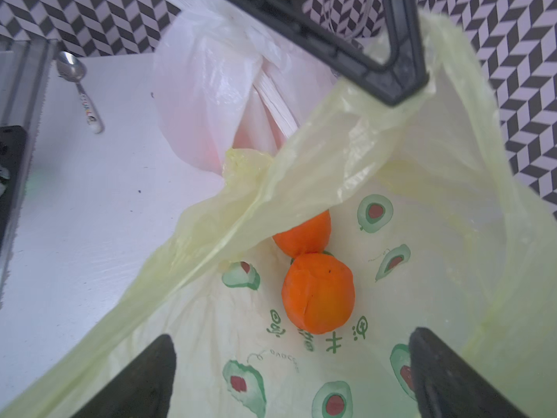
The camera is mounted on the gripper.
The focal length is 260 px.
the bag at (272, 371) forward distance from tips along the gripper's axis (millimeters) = 90
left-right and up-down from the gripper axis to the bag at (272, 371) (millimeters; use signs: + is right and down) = [0, 164]
